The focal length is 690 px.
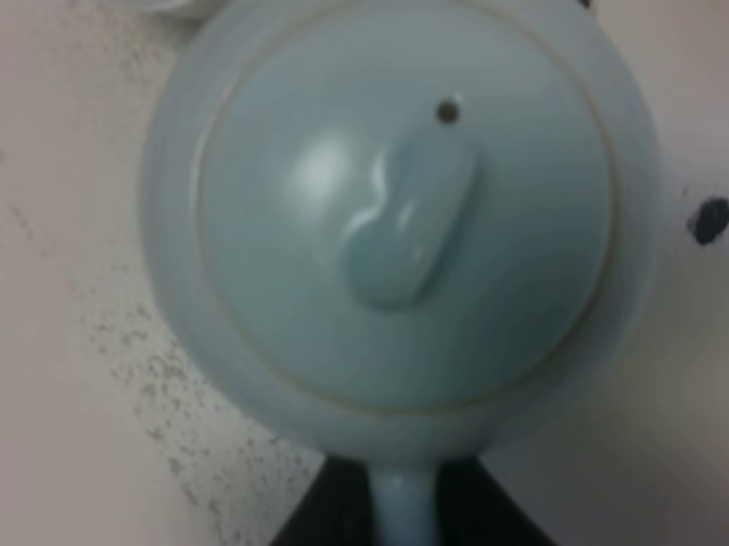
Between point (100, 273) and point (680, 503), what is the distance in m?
0.160

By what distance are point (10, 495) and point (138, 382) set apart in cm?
4.5

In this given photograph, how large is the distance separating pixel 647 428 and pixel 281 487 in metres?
0.094

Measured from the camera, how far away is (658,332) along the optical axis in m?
0.178

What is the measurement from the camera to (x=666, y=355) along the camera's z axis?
177 millimetres

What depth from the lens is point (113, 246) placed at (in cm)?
18.5

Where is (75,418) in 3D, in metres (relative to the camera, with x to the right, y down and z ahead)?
(-0.077, 0.038, 0.184)

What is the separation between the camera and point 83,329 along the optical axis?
18.5 cm

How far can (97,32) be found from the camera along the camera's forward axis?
188mm

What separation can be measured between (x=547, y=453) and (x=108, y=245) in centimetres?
12.6

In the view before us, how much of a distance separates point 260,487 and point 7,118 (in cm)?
12.0

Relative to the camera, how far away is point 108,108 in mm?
187

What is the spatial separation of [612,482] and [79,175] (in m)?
0.160

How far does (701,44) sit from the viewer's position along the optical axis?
0.183 m

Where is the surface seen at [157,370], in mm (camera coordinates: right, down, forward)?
(-55, 25, 183)

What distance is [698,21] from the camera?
0.183m

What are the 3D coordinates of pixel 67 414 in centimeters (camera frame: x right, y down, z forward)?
(-7.9, 3.7, 18.4)

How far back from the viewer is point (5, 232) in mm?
188
